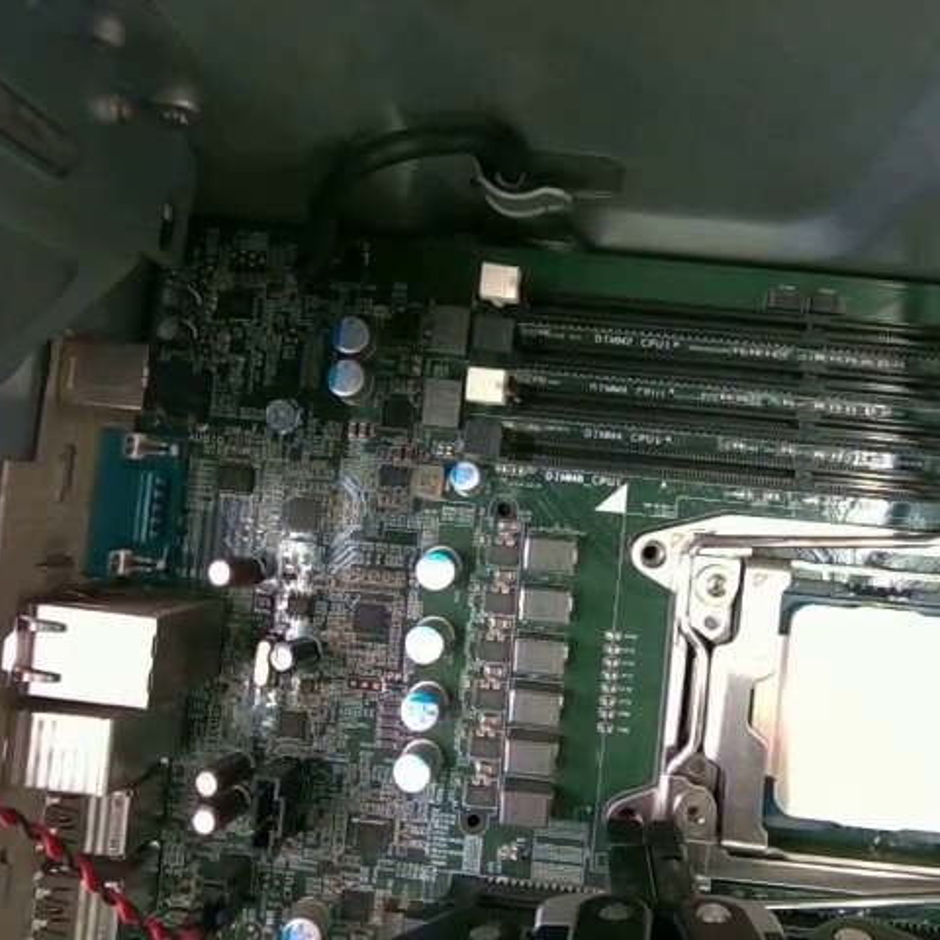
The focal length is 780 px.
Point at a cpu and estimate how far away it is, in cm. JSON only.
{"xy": [884, 711], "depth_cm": 15.3}
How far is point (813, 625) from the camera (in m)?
0.154
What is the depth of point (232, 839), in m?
0.163
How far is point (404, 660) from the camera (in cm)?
16.4
